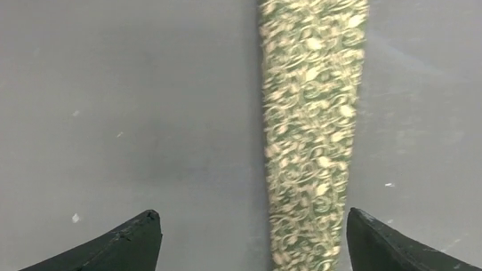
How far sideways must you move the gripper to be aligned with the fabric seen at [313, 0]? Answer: For the fabric seen at [313, 0]: 3.0 centimetres to the right.
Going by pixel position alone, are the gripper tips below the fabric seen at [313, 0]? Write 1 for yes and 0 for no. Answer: 1.
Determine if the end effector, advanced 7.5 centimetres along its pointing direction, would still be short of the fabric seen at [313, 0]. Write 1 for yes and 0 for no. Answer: 1
